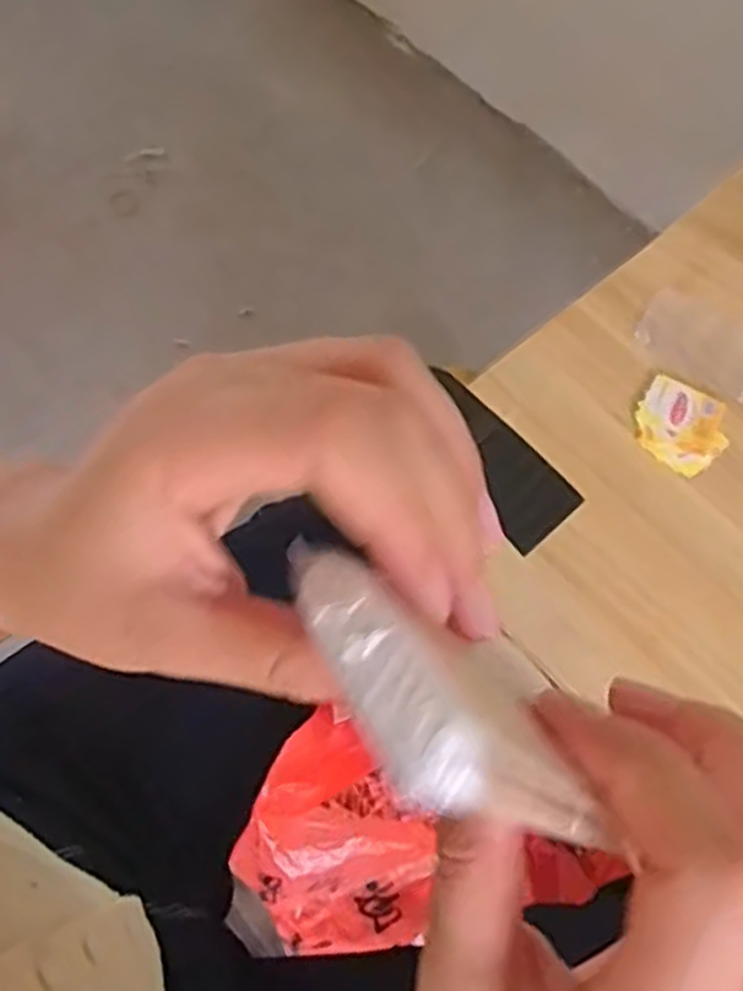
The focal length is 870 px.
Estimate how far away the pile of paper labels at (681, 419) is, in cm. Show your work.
Edges: (638, 399), (723, 453)
True size ≈ 7.2 cm
Size in pixels = √((723 − 638)² + (453 − 399)²) = 101 px
Distance from the camera = focal length × true size ÷ size in pixels = 870 × 7.2 ÷ 101 = 62.0 cm
